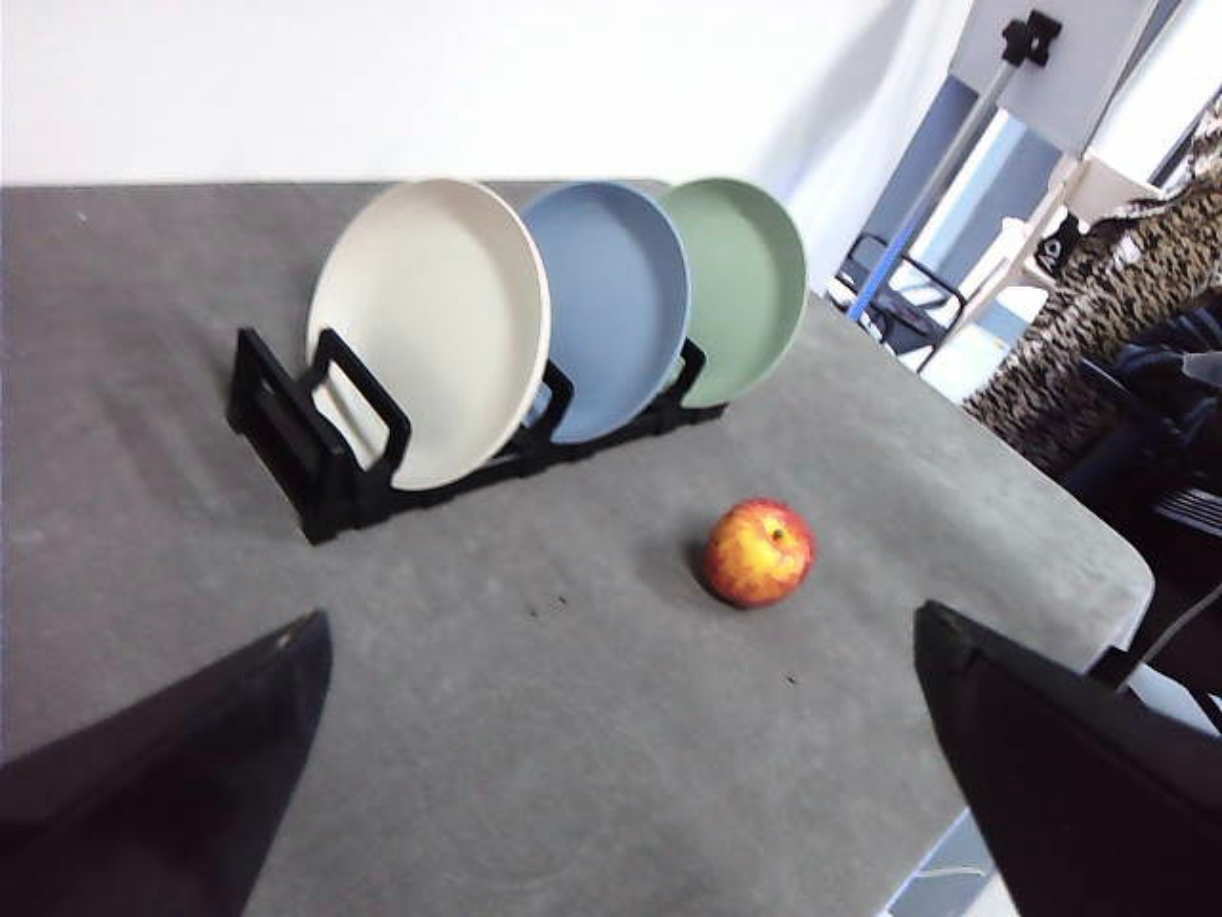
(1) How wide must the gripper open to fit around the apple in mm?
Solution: about 69 millimetres
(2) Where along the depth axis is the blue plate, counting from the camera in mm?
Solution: about 664 millimetres
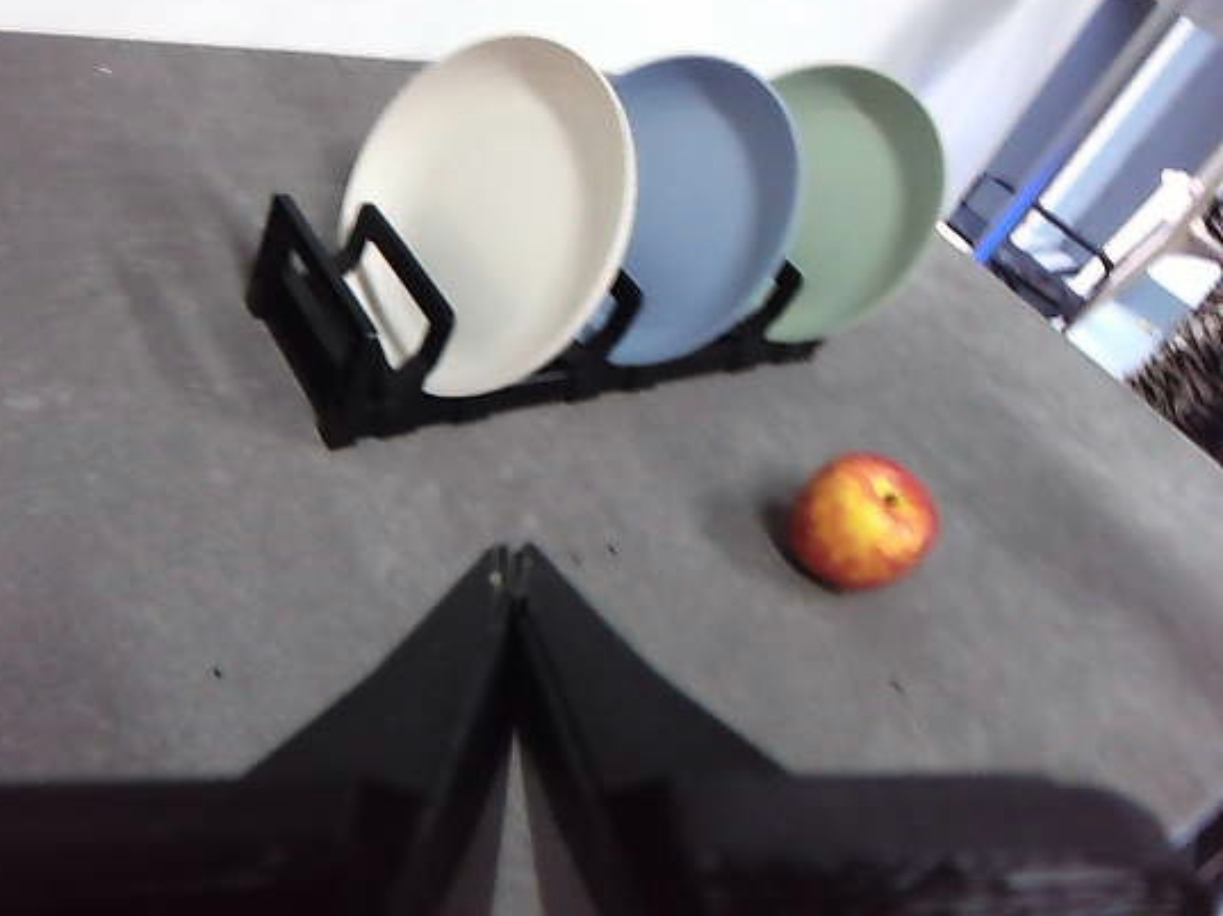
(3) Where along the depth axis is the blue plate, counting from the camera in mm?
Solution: about 653 millimetres
